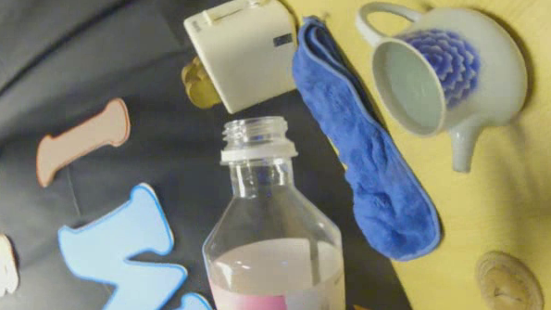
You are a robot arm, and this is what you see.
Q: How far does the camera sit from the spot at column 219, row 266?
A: approximately 106 mm
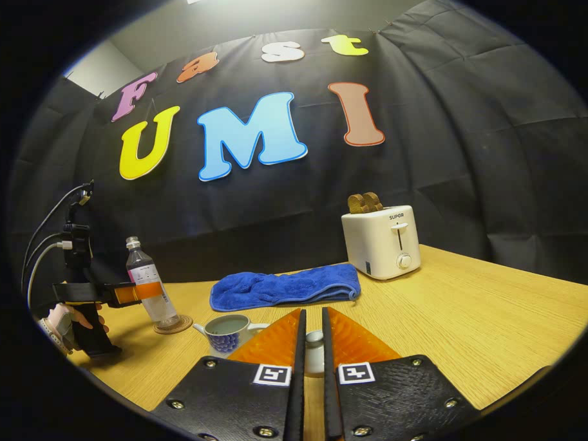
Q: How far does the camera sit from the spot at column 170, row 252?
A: approximately 650 mm
